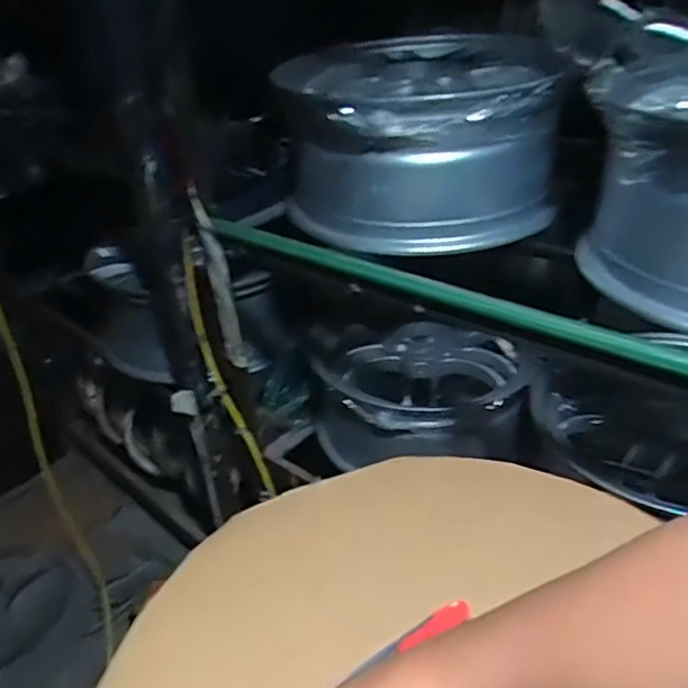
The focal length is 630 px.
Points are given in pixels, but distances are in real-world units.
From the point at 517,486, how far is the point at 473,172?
1.499 ft

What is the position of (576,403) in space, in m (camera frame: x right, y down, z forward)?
(0.394, 0.100, 1.062)

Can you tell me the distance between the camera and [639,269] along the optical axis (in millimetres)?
695

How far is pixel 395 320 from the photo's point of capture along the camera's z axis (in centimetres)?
132.8

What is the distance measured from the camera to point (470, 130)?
2.701 ft

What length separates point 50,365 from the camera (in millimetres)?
2112

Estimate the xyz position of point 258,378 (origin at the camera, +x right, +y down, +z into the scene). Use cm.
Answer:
(-18.8, 7.5, 137.3)

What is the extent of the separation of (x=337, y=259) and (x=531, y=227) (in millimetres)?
307

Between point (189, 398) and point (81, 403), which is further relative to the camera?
point (81, 403)

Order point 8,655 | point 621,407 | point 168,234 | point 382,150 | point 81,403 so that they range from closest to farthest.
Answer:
1. point 382,150
2. point 621,407
3. point 168,234
4. point 8,655
5. point 81,403

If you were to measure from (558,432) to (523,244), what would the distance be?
33.2cm

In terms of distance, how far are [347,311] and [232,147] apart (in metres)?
0.416

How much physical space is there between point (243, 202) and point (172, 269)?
199 mm

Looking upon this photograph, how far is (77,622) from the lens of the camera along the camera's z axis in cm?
186.2

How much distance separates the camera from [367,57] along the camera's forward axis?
104.5cm

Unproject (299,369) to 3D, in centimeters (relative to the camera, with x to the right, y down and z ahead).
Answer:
(-9.9, 5.6, 139.0)

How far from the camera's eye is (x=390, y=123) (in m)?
0.813

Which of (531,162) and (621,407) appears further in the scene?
(621,407)

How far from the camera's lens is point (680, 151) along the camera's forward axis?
578 millimetres

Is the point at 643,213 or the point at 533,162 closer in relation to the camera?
the point at 643,213

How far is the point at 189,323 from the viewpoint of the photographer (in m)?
1.261

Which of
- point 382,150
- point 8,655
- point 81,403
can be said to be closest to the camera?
point 382,150

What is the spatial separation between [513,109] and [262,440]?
930 mm
